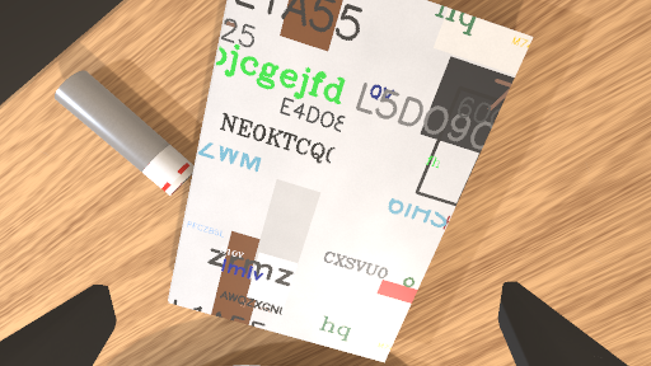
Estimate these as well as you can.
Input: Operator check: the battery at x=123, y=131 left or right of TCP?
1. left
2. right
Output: 1.
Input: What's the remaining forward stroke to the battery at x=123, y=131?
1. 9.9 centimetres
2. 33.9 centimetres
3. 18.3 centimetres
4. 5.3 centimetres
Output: 1.
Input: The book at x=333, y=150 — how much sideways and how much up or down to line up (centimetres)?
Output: right: 0.5 centimetres, then up: 1.0 centimetres
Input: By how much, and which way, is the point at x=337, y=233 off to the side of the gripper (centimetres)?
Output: right: 0.7 centimetres
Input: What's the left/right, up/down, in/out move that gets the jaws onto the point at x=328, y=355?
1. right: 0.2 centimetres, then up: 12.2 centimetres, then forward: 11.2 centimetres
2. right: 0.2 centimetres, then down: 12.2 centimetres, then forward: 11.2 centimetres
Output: 2.
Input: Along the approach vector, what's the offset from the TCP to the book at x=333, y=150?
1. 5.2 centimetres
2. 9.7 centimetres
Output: 2.
